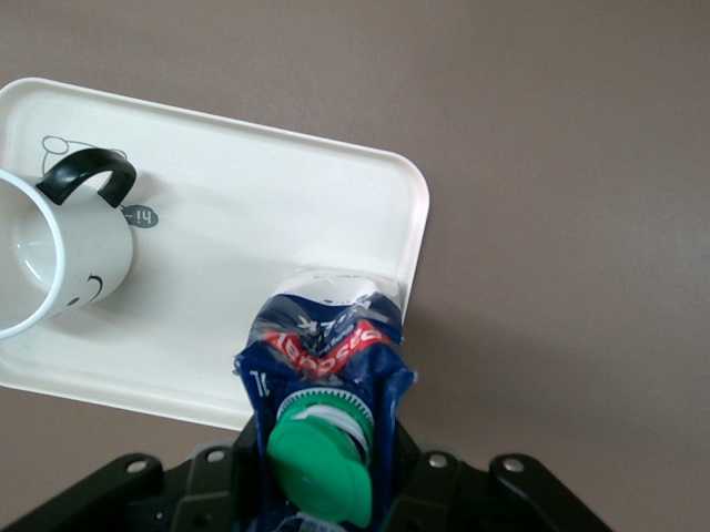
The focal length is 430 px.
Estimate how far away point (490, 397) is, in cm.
33.2
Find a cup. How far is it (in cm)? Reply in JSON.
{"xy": [64, 233], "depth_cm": 23.3}
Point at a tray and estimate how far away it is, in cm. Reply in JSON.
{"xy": [235, 205], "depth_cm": 31.2}
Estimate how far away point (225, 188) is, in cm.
31.1
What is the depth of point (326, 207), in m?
0.313
